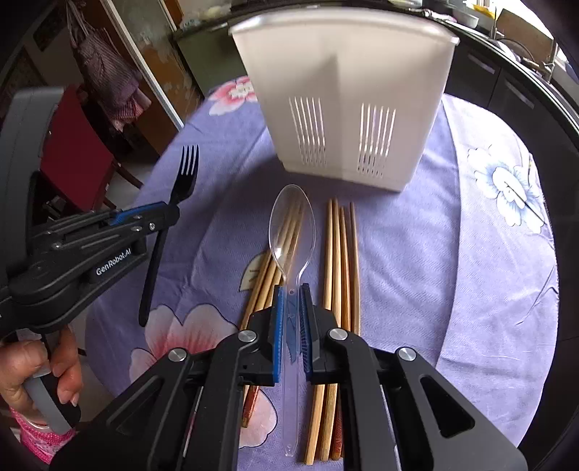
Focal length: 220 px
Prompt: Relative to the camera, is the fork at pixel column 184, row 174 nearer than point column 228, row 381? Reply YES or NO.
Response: NO.

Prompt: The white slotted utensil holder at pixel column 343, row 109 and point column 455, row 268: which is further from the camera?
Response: point column 455, row 268

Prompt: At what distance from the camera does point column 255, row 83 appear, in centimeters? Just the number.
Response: 13.7

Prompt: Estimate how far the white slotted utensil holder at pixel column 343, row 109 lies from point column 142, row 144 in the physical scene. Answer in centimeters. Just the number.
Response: 232.4

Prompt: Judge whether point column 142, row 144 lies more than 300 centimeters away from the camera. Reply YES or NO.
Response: NO.

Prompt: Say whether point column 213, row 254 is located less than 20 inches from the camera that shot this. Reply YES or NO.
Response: YES.

